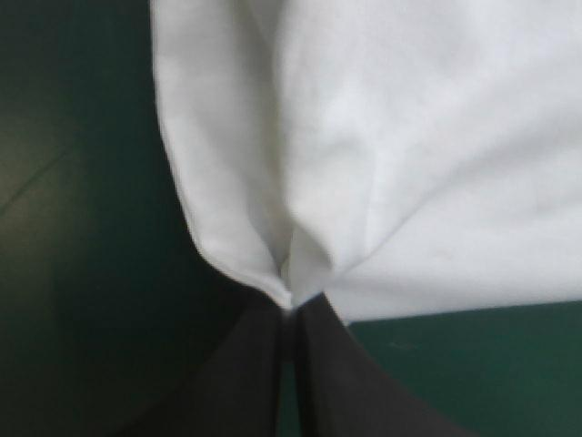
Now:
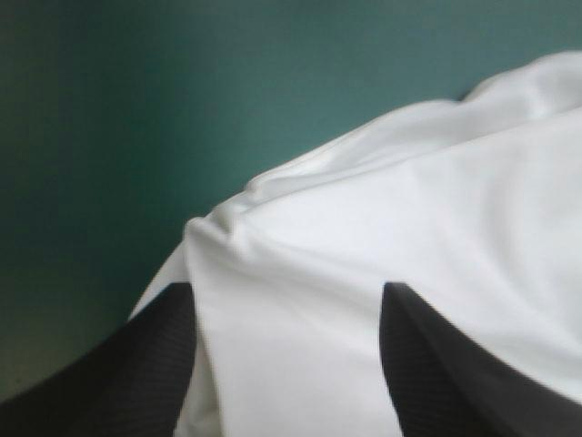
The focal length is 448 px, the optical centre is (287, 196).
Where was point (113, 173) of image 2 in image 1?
out of view
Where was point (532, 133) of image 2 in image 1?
out of view
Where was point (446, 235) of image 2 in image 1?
out of view
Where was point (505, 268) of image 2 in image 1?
out of view
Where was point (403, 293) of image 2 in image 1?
on the gripper
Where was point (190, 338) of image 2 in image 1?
on the gripper
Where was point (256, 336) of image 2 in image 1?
out of view
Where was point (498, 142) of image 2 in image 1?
out of view
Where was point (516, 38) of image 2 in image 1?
out of view
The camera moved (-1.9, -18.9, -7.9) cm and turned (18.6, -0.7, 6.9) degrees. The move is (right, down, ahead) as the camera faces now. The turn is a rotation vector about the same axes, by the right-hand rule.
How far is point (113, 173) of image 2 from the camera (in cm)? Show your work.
Same point in image 1: out of view, so can't triangulate
Depth by eye ≈ 21.8 cm
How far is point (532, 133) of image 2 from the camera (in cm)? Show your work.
Same point in image 1: out of view, so can't triangulate
Depth by eye ≈ 25.4 cm
